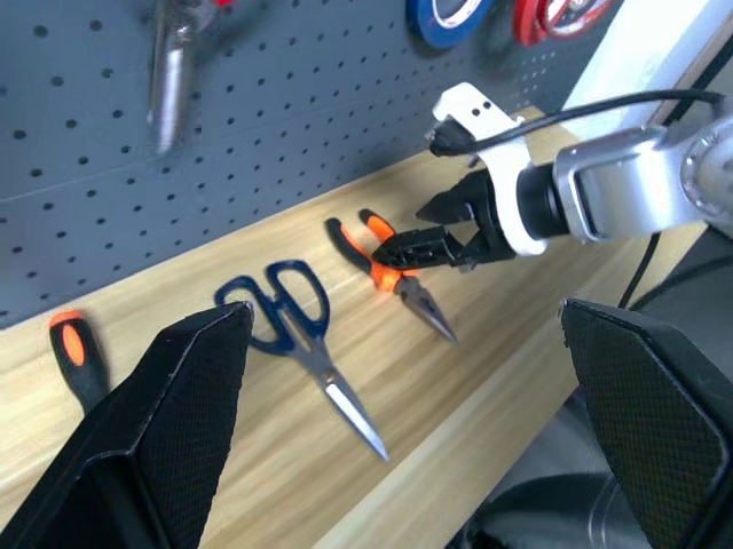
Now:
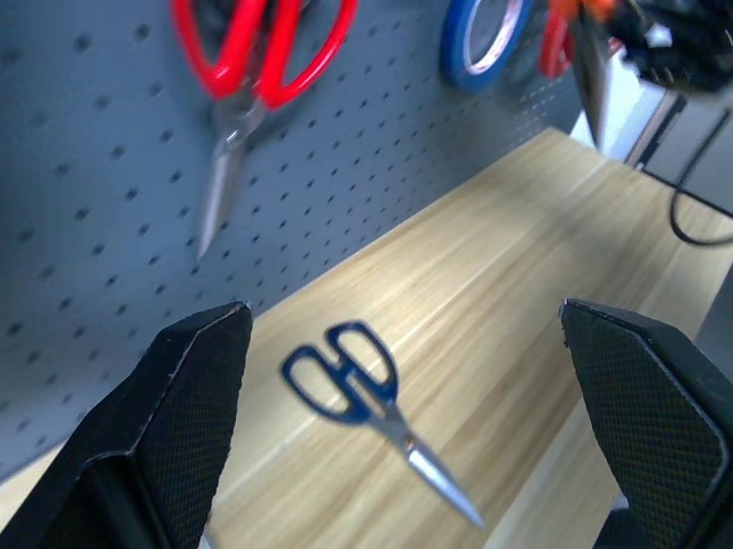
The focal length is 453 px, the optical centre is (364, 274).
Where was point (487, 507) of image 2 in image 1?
[396, 444]
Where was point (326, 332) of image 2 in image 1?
[268, 267]
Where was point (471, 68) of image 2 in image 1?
[439, 19]
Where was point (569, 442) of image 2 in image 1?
[490, 394]
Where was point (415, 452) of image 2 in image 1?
[333, 386]
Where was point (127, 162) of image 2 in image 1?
[54, 46]
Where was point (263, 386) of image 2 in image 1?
[196, 309]
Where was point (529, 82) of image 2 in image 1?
[509, 53]
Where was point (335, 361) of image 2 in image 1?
[271, 295]
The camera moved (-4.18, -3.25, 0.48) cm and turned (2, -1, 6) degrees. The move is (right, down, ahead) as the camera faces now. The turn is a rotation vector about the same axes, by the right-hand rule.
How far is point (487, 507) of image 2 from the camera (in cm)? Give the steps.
Same point in image 1: (396, 444)
Lens distortion: small
Corrected for the turn = (396, 444) rotated by (-2, 1, -6) degrees = (423, 458)
Shift in x = 423 - 487 = -64 px
Pixels from centre = 423 - 364 = 59 px
Depth = (focal length * move right - pixels from centre * move ahead) / shift = (453 * (-4.18) - 59 * 0.48) / (-64) = (-1893.54 - 28.32) / (-64) = -1921.86 / (-64) = 30.0 cm
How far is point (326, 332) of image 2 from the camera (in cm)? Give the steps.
Same point in image 1: (268, 267)
Lens distortion: small
Corrected for the turn = (268, 267) rotated by (-2, 1, -6) degrees = (277, 292)
Shift in x = 277 - 326 = -49 px
Pixels from centre = 277 - 364 = -87 px
Depth = (focal length * move right - pixels from centre * move ahead) / shift = (453 * (-4.18) - (-87) * 0.48) / (-49) = (-1893.54 - (-41.76)) / (-49) = -1851.78 / (-49) = 37.8 cm
